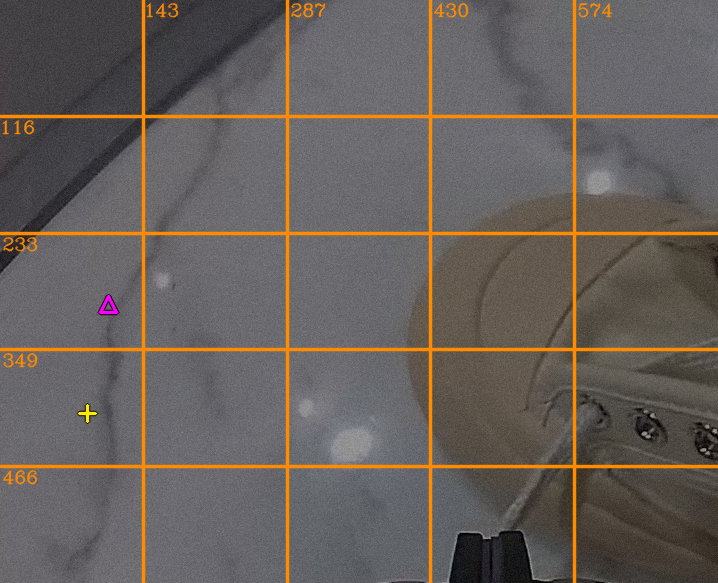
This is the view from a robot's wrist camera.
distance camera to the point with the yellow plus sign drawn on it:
313 mm
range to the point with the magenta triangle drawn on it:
346 mm
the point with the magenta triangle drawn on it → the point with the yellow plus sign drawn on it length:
54 mm
